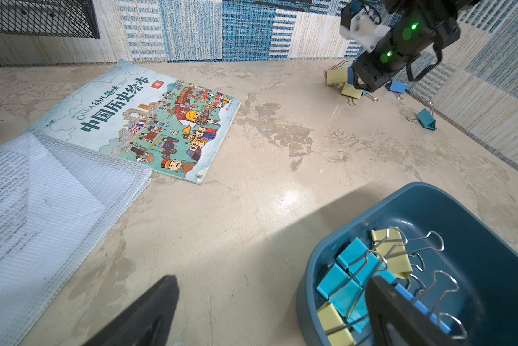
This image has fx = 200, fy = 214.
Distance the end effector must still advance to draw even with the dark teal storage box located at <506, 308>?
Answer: 6.4 cm
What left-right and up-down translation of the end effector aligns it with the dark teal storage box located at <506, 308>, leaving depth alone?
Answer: Right 24.7 cm, down 12.8 cm
